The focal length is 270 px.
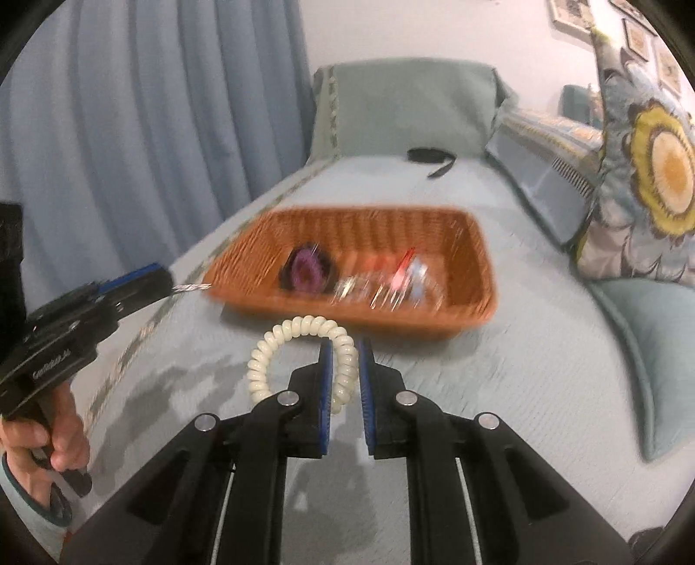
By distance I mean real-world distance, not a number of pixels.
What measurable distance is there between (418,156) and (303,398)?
99.5 centimetres

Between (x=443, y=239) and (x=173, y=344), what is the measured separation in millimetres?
372

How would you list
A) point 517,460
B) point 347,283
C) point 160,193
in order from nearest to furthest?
point 517,460
point 347,283
point 160,193

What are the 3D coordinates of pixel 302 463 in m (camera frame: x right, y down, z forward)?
(-0.033, 0.137, 0.167)

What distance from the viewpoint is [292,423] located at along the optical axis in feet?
0.23

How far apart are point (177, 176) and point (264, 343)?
2.172 feet

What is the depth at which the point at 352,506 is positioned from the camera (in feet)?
0.45

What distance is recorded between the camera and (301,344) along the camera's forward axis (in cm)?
26.2

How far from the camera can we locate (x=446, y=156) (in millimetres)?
878

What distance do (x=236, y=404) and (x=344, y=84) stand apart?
1202 millimetres

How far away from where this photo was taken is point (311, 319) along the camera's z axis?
0.14m

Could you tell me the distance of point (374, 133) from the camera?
0.98m

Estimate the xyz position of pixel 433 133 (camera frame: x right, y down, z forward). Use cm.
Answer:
(34.6, -59.4, 91.1)

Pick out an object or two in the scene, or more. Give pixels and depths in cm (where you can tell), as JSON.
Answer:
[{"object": "orange wicker basket", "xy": [478, 244], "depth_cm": 25.1}, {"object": "purple spiral hair tie", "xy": [306, 265]}, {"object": "black strap", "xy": [430, 157], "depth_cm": 87.3}, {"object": "cream spiral hair tie", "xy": [300, 328]}]

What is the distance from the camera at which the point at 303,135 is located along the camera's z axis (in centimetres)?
111.2

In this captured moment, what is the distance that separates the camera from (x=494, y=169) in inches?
30.64

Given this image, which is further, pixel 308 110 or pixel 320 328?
pixel 308 110

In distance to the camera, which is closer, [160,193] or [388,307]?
[388,307]
